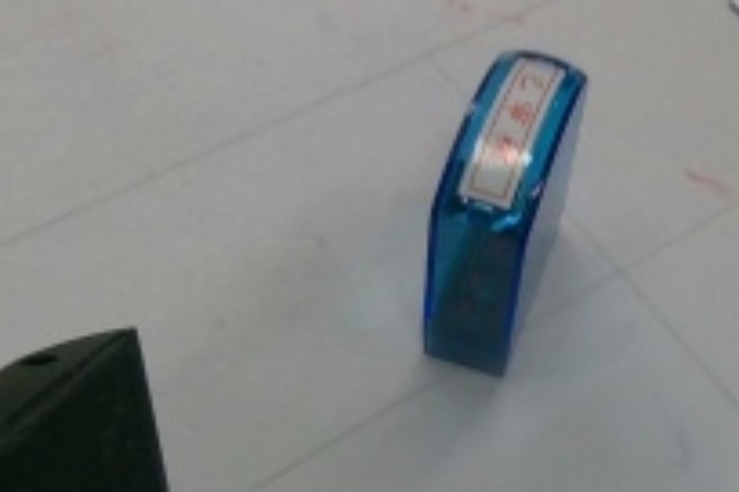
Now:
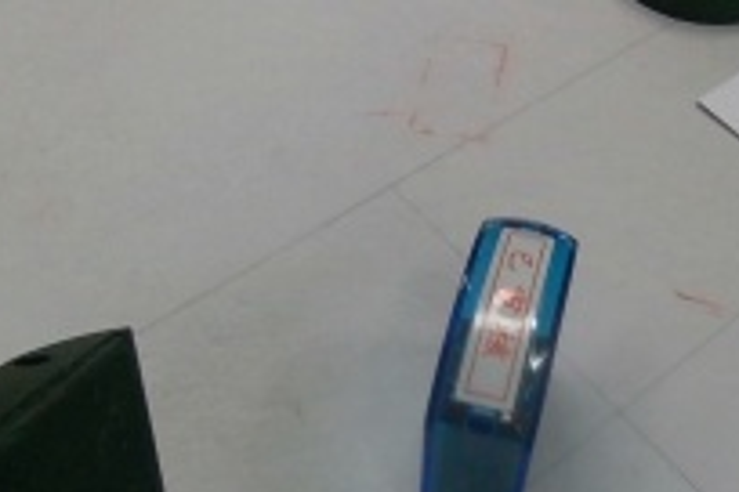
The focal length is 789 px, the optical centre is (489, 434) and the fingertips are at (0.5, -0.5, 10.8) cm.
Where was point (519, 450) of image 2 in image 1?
[513, 251]
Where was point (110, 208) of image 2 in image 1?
[164, 52]
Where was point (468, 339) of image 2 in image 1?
[475, 145]
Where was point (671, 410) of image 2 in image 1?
[671, 275]
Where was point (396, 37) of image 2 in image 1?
out of view
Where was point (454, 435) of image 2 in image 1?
[455, 232]
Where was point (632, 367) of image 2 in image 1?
[636, 233]
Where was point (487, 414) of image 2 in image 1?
[486, 208]
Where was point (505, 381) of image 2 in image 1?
[506, 182]
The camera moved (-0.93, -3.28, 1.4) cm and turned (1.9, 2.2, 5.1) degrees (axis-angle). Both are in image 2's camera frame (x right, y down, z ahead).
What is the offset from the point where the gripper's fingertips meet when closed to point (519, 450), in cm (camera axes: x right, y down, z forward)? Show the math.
In image 1: (513, 251)
Lens distortion: small
Without the rotation = (513, 251) rotated by (-1.9, -2.2, -5.1) degrees = (468, 278)
Disparity in y = 278 - 450 = -172 px
Pixels from centre = 278 - 434 = -156 px
Depth = (focal length · move down - pixels from centre · move ahead) / disparity = (789 · (-3.28) - (-156) · 1.4) / (-172) = (-2587.92 - (-218.4)) / (-172) = -2369.52 / (-172) = 13.8 cm
Right of the camera = (x - centre x) · depth / focal length = (519 - 489) · 13.8 / 789 = 0.5 cm
Down from the camera = (y - centre y) · depth / focal length = (450 - 434) · 13.8 / 789 = 0.3 cm
From the fingertips = (right, down, depth) - fingertips = (0.5, 0.3, 13.8) - (0.5, -0.5, 10.8) = (0.0, 0.8, 3.0) cm
Is that point where the fingertips would close? no
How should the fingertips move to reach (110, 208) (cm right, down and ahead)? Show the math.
In image 1: (164, 52)
Lens distortion: small
Without the rotation = (164, 52) rotated by (-1.9, -2.2, -5.1) degrees = (101, 109)
Disparity in y = 109 - 208 = -99 px
Pixels from centre = 109 - 434 = -325 px
Depth = (focal length · move down - pixels from centre · move ahead) / disparity = (789 · (-3.28) - (-325) · 1.4) / (-99) = (-2587.92 - (-455)) / (-99) = -2132.92 / (-99) = 21.5 cm
Right of the camera = (x - centre x) · depth / focal length = (110 - 489) · 21.5 / 789 = -10.3 cm
Down from the camera = (y - centre y) · depth / focal length = (208 - 434) · 21.5 / 789 = -6.2 cm
From the fingertips = (right, down, depth) - fingertips = (-10.3, -6.2, 21.5) - (0.5, -0.5, 10.8) = (-10.8, -5.7, 10.7) cm
Is that point where the fingertips would close? no
